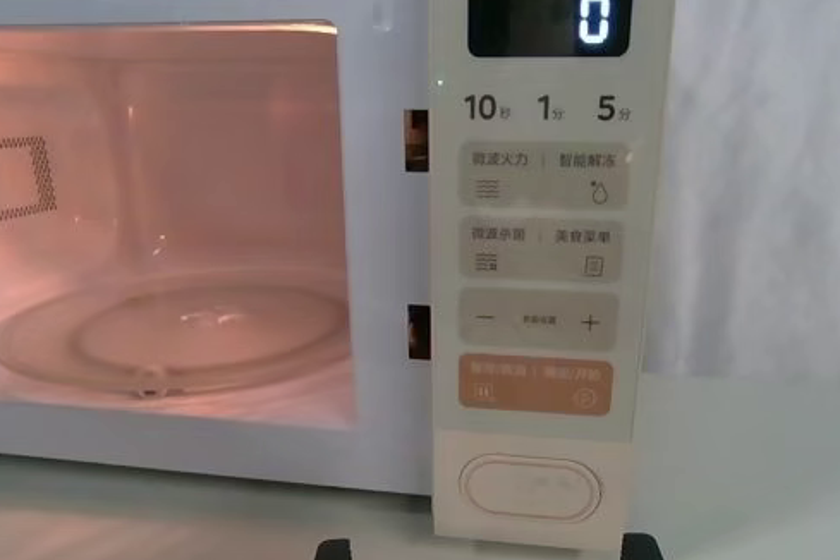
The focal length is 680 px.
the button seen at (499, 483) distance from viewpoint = 278mm
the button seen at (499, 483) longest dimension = 57mm
